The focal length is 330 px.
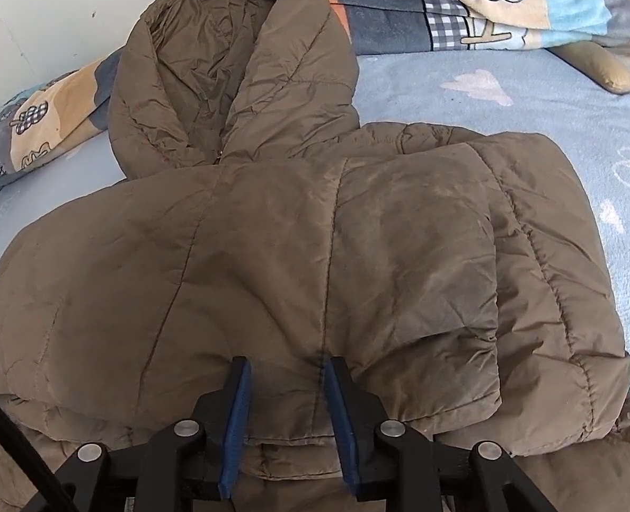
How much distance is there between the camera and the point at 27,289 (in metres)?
0.153

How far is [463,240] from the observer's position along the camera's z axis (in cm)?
11.6

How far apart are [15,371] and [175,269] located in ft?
0.421

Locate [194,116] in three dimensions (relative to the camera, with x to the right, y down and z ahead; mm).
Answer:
(-130, -158, 321)

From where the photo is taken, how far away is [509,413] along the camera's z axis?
3.70 inches

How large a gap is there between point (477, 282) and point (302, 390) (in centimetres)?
7.6

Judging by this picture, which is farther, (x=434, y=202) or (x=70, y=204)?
(x=70, y=204)

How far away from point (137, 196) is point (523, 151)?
0.238m

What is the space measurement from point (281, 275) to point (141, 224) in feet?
0.307

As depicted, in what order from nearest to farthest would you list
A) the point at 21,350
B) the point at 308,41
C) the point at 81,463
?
the point at 81,463, the point at 21,350, the point at 308,41

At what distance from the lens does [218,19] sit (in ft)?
0.995

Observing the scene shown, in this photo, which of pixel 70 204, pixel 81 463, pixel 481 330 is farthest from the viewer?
pixel 70 204

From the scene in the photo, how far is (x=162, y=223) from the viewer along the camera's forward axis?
0.534 ft

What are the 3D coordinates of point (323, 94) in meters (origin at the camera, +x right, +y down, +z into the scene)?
(0.009, -0.136, 0.250)

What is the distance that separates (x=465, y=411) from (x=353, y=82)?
0.267 meters

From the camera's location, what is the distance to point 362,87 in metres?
0.372

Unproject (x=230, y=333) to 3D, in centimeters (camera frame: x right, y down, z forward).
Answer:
(-3.4, 3.1, 12.5)

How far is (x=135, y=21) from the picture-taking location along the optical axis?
2.243 feet

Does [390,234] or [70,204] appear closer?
[390,234]

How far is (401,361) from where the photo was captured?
10.9cm

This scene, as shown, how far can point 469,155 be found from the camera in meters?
0.169

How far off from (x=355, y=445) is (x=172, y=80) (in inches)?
15.40
